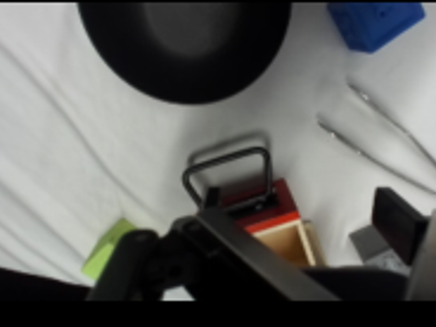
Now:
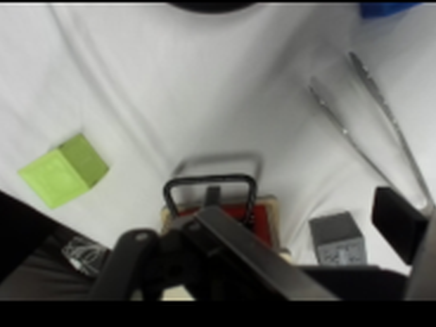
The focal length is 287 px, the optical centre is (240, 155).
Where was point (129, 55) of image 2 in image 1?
[148, 141]
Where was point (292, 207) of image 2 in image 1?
[330, 227]
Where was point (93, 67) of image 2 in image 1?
[120, 160]
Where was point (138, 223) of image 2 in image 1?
hidden
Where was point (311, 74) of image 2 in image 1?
[316, 110]
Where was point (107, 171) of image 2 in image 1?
hidden
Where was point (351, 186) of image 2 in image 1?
hidden
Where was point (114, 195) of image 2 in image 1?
hidden
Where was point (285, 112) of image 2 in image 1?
[301, 149]
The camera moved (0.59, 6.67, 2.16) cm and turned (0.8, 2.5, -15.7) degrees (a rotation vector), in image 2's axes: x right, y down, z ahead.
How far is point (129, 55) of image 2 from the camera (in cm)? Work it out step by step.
Same point in image 1: (148, 141)
Lens distortion: small
With the camera's turn undone = (148, 141) rotated by (-0.8, -2.5, 15.7) degrees = (141, 118)
Shift in y = 118 - 55 = 63 px
Pixels from centre = 118 - 155 = -37 px
Depth = (focal length × move down - pixels from centre × move ahead) / shift = (287 × 6.67 - (-37) × 2.16) / 63 = (1914.29 - (-79.92)) / 63 = 1994.21 / 63 = 31.7 cm
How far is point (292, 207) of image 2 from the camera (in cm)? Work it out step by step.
Same point in image 1: (330, 227)
Lens distortion: small
With the camera's turn undone = (330, 227) rotated by (-0.8, -2.5, 15.7) degrees = (294, 250)
Shift in y = 250 - 207 = 43 px
Pixels from centre = 250 - 155 = 95 px
Depth = (focal length × move down - pixels from centre × move ahead) / shift = (287 × 6.67 - 95 × 2.16) / 43 = (1914.29 - 205.2) / 43 = 1709.09 / 43 = 39.7 cm
